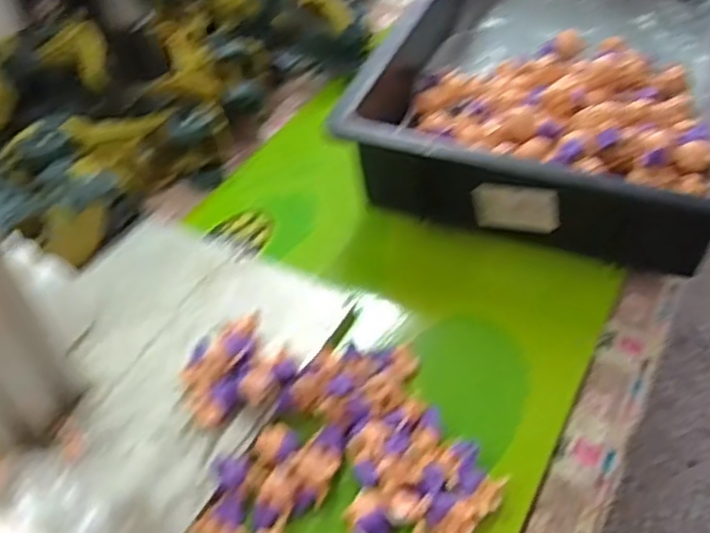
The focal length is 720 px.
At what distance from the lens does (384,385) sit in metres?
0.469

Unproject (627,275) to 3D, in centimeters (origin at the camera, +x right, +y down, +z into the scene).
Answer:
(21.1, 0.7, 53.9)

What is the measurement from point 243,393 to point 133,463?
0.239 feet

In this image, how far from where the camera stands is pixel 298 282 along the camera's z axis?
0.541 metres

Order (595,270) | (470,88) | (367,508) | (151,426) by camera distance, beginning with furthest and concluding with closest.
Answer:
1. (470,88)
2. (595,270)
3. (151,426)
4. (367,508)

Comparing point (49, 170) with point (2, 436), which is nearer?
point (2, 436)

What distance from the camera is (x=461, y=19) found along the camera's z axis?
0.776 m

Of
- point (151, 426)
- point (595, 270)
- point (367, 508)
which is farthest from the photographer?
point (595, 270)

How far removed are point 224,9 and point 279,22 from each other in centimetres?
5.4

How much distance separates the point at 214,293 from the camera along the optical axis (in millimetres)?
546

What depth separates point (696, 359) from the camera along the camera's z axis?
1.258m

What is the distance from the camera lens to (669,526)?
108.0cm

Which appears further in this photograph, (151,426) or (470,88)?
(470,88)

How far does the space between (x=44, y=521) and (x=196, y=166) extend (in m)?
0.320

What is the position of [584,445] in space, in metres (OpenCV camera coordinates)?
(0.148, 0.115, 0.455)

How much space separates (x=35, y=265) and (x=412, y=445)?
0.862 ft

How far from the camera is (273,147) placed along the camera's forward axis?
67.1 centimetres

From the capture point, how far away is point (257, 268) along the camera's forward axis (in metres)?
0.555

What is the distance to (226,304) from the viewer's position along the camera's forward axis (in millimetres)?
535

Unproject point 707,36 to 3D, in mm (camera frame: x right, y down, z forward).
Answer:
(354, -230, 676)

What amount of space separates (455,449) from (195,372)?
0.175 meters

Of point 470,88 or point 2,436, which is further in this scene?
point 470,88

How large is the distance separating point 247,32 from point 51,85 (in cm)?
18.4
